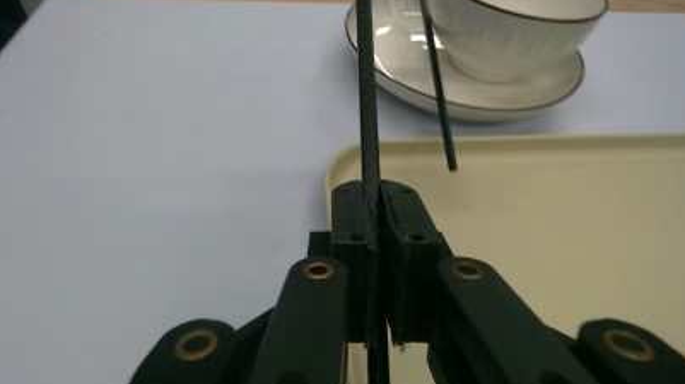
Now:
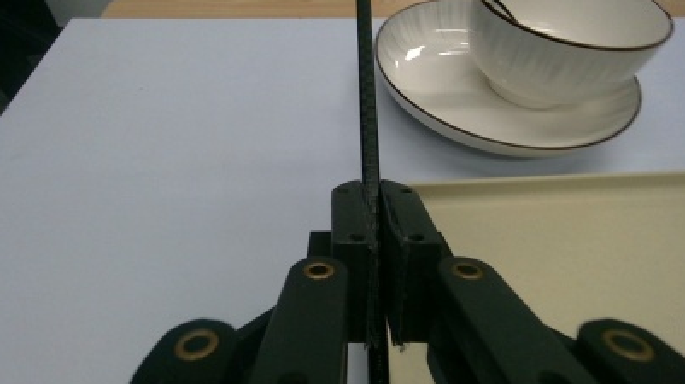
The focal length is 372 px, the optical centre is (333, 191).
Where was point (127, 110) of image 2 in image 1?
[109, 79]
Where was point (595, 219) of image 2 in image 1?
[543, 174]
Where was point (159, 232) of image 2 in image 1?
[143, 186]
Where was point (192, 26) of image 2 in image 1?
[172, 6]
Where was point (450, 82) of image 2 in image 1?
[416, 58]
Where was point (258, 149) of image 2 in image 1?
[237, 114]
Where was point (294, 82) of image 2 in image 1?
[271, 57]
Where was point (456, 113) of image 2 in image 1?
[422, 84]
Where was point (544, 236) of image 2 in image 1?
[497, 188]
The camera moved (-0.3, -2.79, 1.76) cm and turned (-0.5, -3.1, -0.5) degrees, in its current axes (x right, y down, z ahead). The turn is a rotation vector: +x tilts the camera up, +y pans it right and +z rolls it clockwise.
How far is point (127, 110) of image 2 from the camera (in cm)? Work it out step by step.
In image 1: (109, 79)
Lens distortion: small
Corrected for the turn = (109, 79) rotated by (0.5, 3.1, 0.5) degrees = (136, 77)
Shift in y = 77 - 110 = -33 px
Pixels from centre = 77 - 191 = -114 px
Depth = (focal length · move down - pixels from centre · move ahead) / shift = (372 · (-2.79) - (-114) · 1.76) / (-33) = (-1037.88 - (-200.64)) / (-33) = -837.24 / (-33) = 25.4 cm
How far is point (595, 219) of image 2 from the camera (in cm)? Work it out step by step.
In image 1: (543, 174)
Lens distortion: small
Corrected for the turn = (543, 174) rotated by (0.5, 3.1, 0.5) degrees = (571, 172)
Shift in y = 172 - 219 = -47 px
Pixels from centre = 172 - 191 = -19 px
Depth = (focal length · move down - pixels from centre · move ahead) / shift = (372 · (-2.79) - (-19) · 1.76) / (-47) = (-1037.88 - (-33.44)) / (-47) = -1004.44 / (-47) = 21.4 cm
